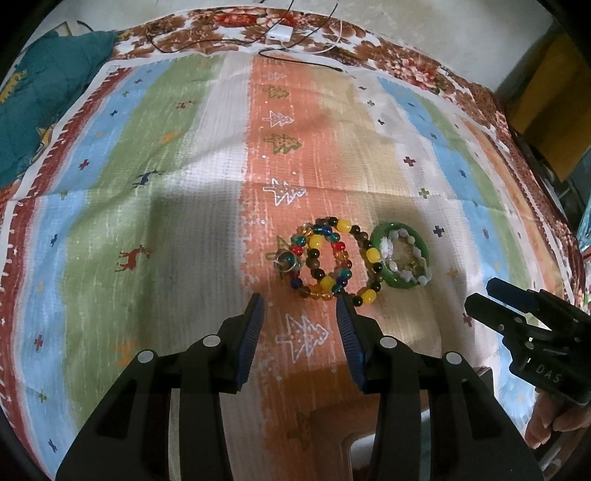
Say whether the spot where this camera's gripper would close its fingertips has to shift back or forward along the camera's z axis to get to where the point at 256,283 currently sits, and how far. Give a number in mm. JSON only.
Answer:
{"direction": "forward", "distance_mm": 48}

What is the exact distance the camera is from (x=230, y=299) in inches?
6.58

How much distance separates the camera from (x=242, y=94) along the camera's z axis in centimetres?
28.5

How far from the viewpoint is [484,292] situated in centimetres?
23.2

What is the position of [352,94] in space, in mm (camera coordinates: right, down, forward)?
(105, -294, 366)

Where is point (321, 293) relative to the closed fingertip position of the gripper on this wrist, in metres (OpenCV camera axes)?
(0.018, 0.006, 0.053)

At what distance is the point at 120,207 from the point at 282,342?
196 mm

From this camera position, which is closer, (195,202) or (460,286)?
(195,202)

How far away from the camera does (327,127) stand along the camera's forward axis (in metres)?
0.287

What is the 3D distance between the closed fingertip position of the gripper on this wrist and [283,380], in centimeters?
6.9

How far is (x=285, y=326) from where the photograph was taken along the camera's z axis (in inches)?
6.59

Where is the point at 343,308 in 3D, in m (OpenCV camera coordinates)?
(0.022, 0.031, 0.106)

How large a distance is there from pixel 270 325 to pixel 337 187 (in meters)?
0.160

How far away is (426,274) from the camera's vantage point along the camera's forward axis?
21.0 centimetres

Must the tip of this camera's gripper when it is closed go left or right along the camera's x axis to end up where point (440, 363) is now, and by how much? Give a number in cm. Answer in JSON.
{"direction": "right", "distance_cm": 5.3}

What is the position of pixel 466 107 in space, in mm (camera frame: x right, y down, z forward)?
(673, -550, 601)

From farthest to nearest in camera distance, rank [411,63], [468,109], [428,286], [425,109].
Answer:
[468,109] > [411,63] > [425,109] > [428,286]

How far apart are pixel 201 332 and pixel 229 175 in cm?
14.9

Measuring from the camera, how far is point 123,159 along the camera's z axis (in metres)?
0.197

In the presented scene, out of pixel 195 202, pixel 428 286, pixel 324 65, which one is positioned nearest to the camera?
pixel 195 202

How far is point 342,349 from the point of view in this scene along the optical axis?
0.556ft

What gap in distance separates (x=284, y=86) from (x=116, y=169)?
290mm

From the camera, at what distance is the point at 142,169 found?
19.3 centimetres

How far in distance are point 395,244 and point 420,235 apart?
0.045 m

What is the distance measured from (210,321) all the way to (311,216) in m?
0.132

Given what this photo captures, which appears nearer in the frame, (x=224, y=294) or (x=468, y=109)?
(x=224, y=294)

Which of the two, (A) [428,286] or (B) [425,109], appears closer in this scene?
(A) [428,286]
